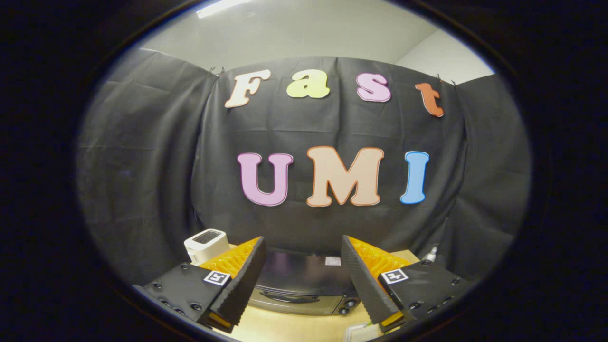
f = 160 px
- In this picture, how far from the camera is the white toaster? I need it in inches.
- About 18.8 inches from the camera.
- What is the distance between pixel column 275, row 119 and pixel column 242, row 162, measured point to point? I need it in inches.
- Best guess: 12.4 inches.
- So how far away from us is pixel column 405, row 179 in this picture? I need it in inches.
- Close to 26.4 inches.
